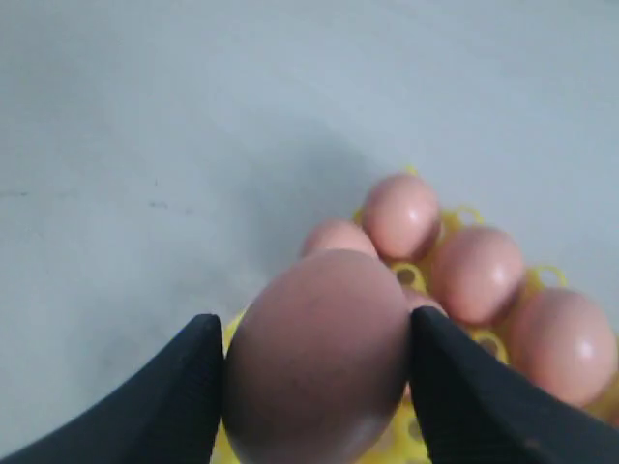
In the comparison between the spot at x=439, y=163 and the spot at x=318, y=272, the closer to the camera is the spot at x=318, y=272.
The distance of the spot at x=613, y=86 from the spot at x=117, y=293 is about three hundred sixty-eight millimetres.
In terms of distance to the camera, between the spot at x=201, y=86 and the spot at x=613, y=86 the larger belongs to the spot at x=201, y=86.
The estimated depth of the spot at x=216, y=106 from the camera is three hundred eighty-eight millimetres.
